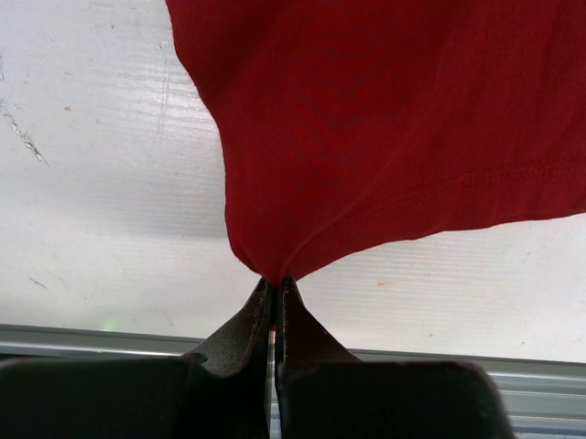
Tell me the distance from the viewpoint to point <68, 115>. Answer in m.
Looks like 0.142m.

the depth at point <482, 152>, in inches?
It's roughly 6.1in from the lens.

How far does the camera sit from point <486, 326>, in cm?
It's 20.9cm away.

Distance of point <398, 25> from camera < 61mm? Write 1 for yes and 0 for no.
0

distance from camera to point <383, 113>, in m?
It's 0.144m away.

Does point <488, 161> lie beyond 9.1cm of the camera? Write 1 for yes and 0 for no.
1

